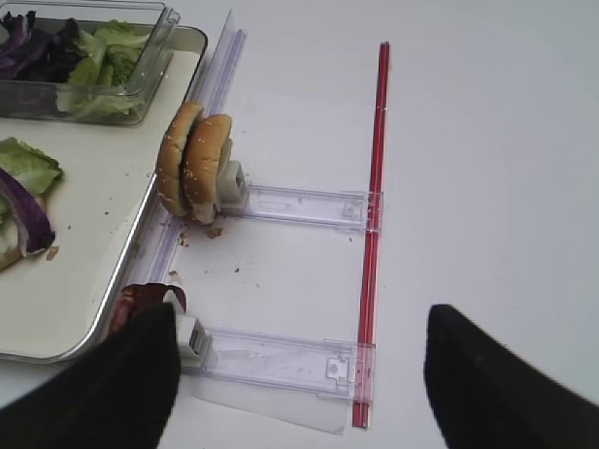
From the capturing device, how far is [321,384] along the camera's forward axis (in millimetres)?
325

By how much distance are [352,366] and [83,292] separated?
0.686 ft

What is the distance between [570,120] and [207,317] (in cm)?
37.8

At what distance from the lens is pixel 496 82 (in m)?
0.482

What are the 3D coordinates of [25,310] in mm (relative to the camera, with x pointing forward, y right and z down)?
(358, -203, 64)

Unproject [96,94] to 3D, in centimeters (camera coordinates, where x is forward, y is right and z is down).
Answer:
(42.8, -18.3, -11.7)

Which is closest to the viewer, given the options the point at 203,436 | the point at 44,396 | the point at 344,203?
the point at 44,396

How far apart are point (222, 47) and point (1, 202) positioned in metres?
0.275

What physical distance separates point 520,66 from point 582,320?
280 millimetres

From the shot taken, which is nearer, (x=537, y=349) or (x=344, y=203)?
(x=537, y=349)

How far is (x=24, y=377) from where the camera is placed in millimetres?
332

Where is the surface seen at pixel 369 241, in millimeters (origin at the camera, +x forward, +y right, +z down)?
(384, 57, 14)

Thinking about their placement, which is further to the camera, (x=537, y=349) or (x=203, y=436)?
(x=537, y=349)

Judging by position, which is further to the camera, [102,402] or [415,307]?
[415,307]

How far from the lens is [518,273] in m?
0.366

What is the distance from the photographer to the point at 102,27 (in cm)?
49.7

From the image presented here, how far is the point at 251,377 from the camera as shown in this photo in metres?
0.329

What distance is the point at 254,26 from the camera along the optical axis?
54.5 centimetres

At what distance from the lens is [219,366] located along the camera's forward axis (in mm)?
333

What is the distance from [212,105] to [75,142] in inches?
5.24

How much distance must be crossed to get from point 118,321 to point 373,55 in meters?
0.378

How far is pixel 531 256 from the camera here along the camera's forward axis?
1.224 feet

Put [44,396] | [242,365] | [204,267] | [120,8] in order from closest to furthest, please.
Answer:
[44,396]
[242,365]
[204,267]
[120,8]
